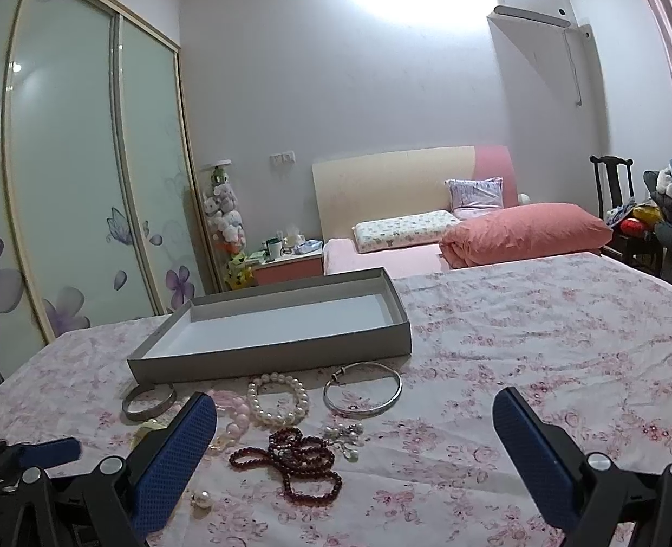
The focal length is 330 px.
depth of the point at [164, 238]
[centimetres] That's 178.5 cm.
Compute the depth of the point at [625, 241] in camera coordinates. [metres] The point at [625, 241] sits about 1.555 m away.
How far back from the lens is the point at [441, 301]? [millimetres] Roughly 424 mm from the viewpoint.
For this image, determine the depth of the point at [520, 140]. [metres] The depth is 2.178 m.
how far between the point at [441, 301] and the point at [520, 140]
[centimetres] Just about 243.5 cm.
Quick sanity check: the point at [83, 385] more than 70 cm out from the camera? no
